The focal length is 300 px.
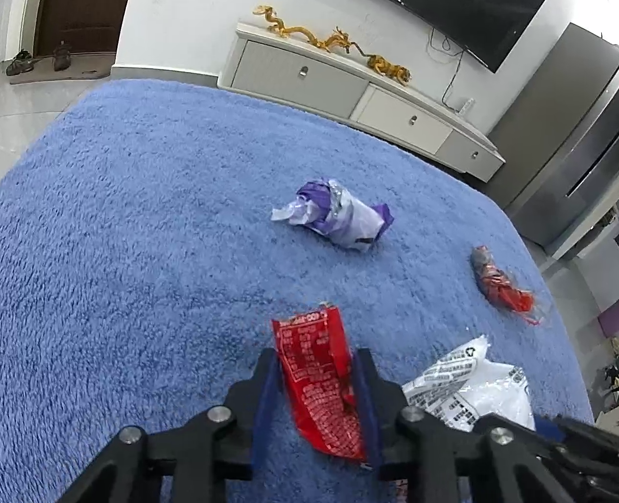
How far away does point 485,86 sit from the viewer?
156.0cm

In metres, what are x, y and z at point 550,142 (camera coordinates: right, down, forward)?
(1.548, -0.760, 1.397)

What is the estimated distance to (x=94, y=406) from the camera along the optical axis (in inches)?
3.33

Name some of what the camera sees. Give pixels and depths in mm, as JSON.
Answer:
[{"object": "purple wrapper", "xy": [335, 215], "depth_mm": 177}, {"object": "red snack wrapper", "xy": [321, 380], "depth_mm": 115}, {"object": "blue rug", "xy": [124, 252], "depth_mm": 134}, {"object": "crumpled red wrapper", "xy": [499, 286], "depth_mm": 220}]

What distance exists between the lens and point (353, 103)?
131.9 centimetres

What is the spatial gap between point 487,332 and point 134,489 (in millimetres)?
245

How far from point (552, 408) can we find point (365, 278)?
227 millimetres

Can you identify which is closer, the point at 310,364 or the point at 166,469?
the point at 166,469

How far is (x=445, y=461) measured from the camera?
0.176ft

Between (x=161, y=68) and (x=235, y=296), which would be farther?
(x=161, y=68)

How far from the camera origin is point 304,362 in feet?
0.38

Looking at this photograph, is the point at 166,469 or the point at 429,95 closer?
the point at 166,469

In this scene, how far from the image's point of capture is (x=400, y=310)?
18.2 centimetres

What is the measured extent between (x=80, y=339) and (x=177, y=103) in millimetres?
233

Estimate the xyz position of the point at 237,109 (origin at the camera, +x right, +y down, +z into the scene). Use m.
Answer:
(-0.071, -0.143, 0.271)

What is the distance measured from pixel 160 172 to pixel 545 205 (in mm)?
2357

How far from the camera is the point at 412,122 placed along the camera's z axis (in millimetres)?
1450

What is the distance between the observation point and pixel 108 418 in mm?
85
